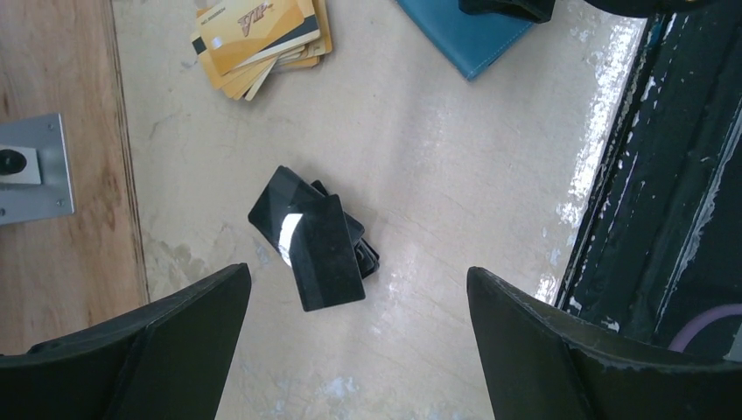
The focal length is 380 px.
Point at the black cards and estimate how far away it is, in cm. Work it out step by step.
Location: (319, 241)
Edge pixels: (274, 173), (354, 301)
Size in pixels = sqrt((354 - 274)^2 + (301 - 173)^2) = 151 px
Actual size: about 12.1 cm
Distance from the camera = focal length * actual size / size in pixels = 380 * 12.1 / 151 = 30.5 cm
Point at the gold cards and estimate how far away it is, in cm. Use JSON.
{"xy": [262, 36], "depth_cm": 30.3}
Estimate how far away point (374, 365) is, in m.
0.325
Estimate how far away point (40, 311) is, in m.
0.377
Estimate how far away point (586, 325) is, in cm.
9.0
